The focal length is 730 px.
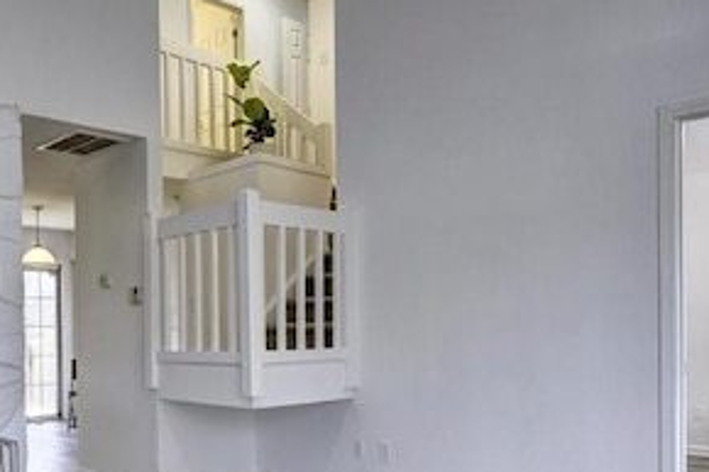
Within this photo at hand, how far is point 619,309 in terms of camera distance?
3.76 metres

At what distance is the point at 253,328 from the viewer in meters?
4.06

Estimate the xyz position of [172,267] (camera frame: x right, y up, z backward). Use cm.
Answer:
(-120, -21, -467)

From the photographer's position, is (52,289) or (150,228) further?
(52,289)

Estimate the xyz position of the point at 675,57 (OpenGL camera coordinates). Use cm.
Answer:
(141, 77, -377)

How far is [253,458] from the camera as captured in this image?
5.30m

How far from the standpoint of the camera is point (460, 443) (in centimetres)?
424

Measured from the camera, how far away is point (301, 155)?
6.67 meters

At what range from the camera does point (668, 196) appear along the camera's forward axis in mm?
3676

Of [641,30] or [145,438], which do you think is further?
[145,438]

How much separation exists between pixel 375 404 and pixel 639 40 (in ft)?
7.90

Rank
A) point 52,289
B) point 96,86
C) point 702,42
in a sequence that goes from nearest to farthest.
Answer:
point 702,42 < point 96,86 < point 52,289

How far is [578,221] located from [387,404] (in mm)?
1561

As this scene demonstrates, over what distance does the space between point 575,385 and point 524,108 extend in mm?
1470

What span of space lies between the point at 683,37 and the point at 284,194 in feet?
8.45

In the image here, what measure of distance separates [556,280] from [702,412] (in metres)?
4.06

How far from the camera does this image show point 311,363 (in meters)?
4.46

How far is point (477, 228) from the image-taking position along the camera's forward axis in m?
4.29

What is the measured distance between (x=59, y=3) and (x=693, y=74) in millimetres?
3507

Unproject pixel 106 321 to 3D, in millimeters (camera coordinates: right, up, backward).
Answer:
(-1859, -632, -5192)

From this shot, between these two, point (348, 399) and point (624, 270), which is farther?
point (348, 399)

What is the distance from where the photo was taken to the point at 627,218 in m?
3.79

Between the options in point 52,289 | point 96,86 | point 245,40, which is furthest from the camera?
point 52,289
